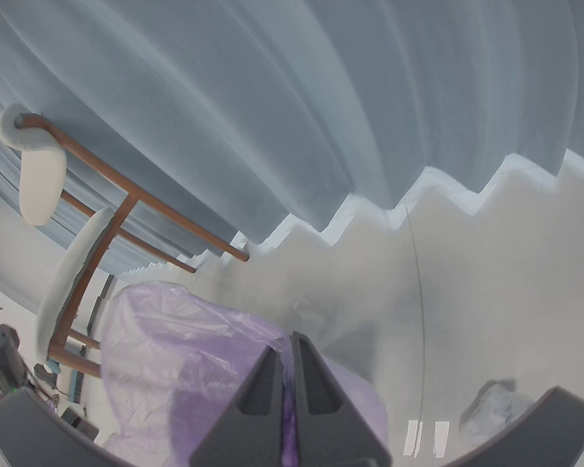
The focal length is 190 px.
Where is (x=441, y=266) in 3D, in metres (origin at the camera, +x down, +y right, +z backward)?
(0.055, 0.265, -0.286)

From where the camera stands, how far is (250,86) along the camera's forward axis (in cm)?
25.0

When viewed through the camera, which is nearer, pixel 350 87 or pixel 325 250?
pixel 350 87

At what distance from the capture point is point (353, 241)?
16.52 inches

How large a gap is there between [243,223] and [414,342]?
0.473m

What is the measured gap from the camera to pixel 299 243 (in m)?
0.512

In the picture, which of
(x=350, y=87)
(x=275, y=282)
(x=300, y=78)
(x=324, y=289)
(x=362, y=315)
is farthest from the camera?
(x=275, y=282)

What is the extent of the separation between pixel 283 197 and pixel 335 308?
26.0 centimetres

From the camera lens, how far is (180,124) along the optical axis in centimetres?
32.9

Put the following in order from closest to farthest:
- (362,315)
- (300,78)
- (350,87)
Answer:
1. (350,87)
2. (300,78)
3. (362,315)

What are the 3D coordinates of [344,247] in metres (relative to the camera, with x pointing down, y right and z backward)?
(0.032, 0.118, -0.427)

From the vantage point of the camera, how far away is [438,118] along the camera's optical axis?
250 mm

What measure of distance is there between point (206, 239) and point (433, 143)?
571 millimetres

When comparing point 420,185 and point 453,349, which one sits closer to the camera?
point 453,349

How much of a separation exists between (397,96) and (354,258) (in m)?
0.308

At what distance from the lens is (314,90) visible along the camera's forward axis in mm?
248

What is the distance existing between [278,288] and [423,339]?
0.339m

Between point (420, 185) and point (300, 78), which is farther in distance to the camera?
point (420, 185)

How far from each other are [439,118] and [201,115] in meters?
0.445

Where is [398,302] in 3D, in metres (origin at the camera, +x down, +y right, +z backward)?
(0.120, 0.190, -0.304)

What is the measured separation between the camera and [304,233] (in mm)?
521

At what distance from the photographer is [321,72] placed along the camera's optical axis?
20.3cm

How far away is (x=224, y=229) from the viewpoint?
635 mm
